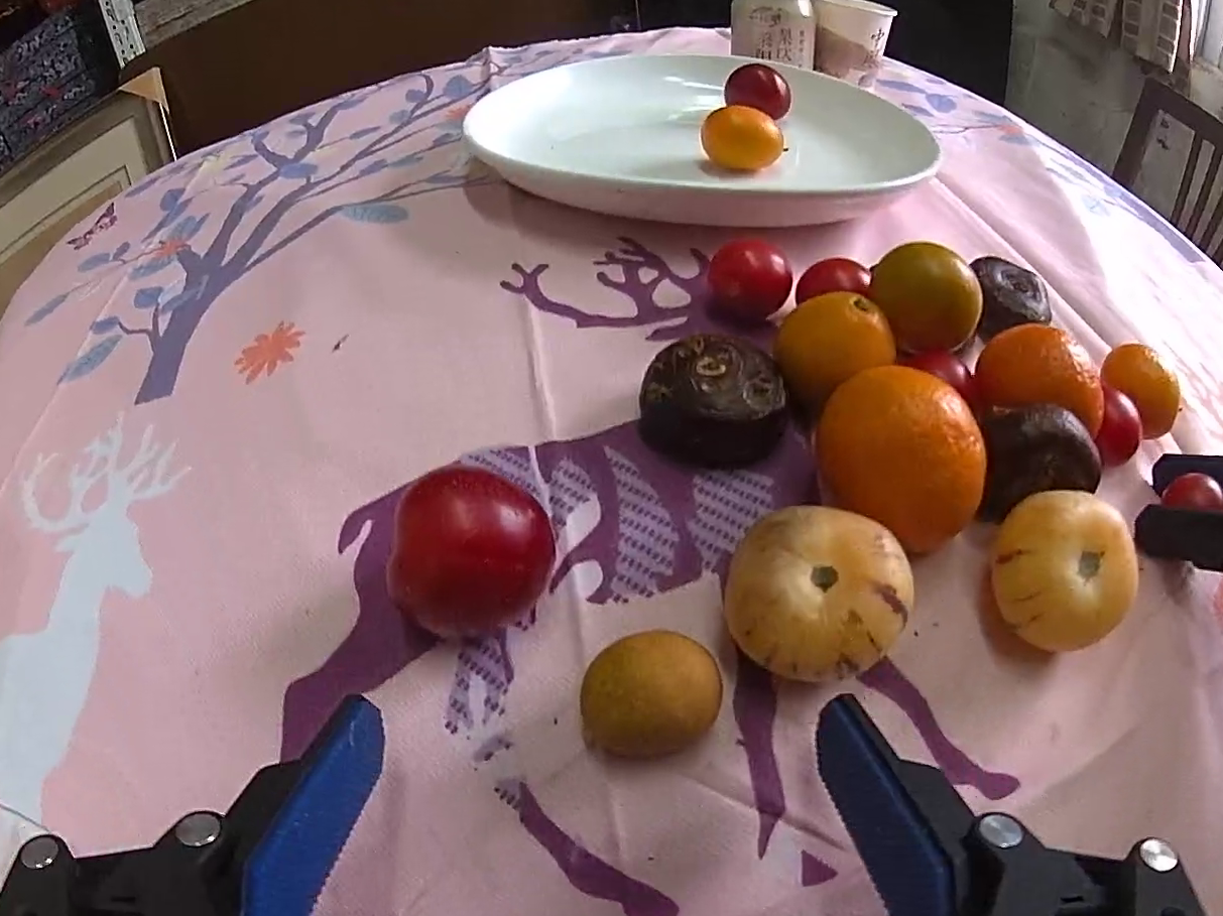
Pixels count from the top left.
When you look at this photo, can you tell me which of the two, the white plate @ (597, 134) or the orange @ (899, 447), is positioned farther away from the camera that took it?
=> That's the white plate.
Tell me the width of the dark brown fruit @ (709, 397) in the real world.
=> About 41 millimeters, judging by the image.
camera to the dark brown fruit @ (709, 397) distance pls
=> The depth is 161 millimeters.
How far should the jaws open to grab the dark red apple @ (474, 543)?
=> Around 35 millimeters, I'd say.
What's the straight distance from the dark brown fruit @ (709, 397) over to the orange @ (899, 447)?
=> approx 54 millimeters
